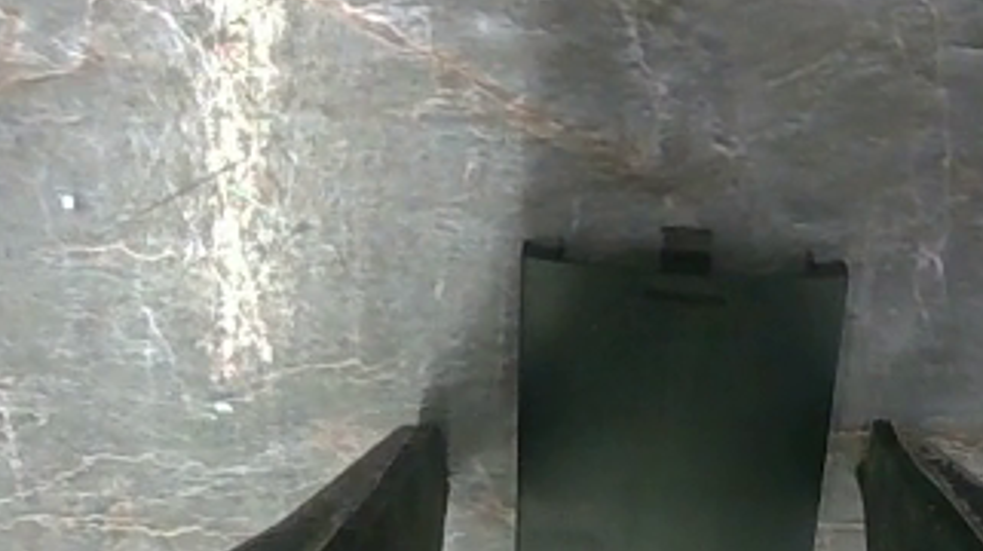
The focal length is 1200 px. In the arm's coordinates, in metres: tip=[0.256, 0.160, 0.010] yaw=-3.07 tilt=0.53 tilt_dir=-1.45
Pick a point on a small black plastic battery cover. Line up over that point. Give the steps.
Small black plastic battery cover: at (669, 460)
Where the gripper would land: (650, 454)
Gap right in the picture ≈ 0.003 m
Gap up in the picture ≈ 0.000 m
Picture right, in the arm's axes = (cos(yaw), sin(yaw)) = (cos(-3.07), sin(-3.07)) = (-0.997, -0.072)
Picture up, in the arm's axes = (-sin(yaw), cos(yaw)) = (0.072, -0.997)
Move = gap right * picture right + gap up * picture up = 0.003 * (-0.997, -0.072) + 0.000 * (0.072, -0.997) = (-0.003, 0.000) m
Goal = tip + move = (0.256, 0.160) + (-0.003, 0.000) = (0.253, 0.160) m
Length of the move = sqrt((-0.003)^2 + 0.000^2) = 0.003 m
Already lined up (within 0.02 m)? 0.003 < 0.02, so yes
